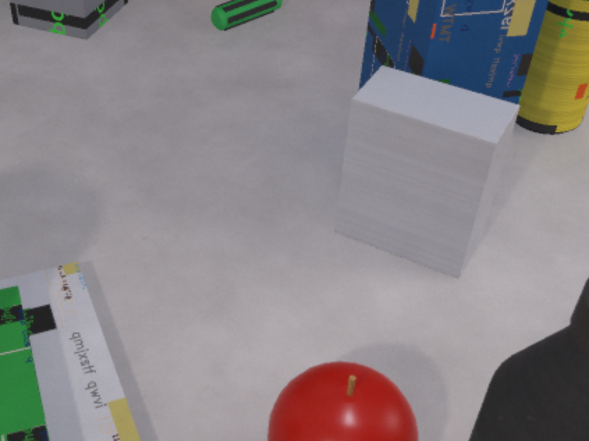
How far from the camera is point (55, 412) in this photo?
37.1 centimetres

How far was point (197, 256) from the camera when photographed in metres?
0.475

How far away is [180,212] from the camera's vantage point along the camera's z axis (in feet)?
1.656

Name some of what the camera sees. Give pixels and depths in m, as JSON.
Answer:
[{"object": "box", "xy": [422, 167], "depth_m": 0.443}, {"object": "screwdriver", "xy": [251, 7], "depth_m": 0.686}]

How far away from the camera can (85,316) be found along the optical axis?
16.45 inches

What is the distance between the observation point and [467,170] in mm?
431
